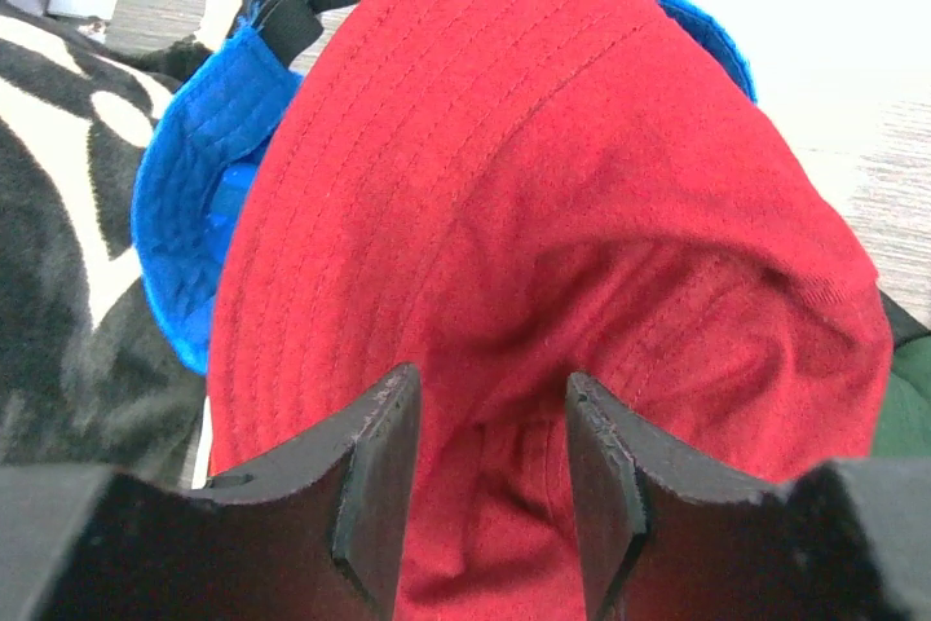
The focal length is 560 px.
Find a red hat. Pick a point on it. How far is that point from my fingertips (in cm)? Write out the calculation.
Where the fingertips would meet: pixel (488, 381), depth: about 14.9 cm
Red hat: pixel (537, 212), depth: about 13.4 cm
Ahead = object depth - fingertip depth = 13.4 - 14.9 = -1.5 cm
Right of the fingertips: about 1.2 cm
Down from the fingertips: about -4.2 cm
Distance = sqrt(ahead^2 + right^2 + down^2) = sqrt((-1.5)^2 + 1.2^2 + (-4.2)^2) = 4.6 cm
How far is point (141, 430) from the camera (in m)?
0.257
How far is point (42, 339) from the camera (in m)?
0.199
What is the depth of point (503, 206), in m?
0.134
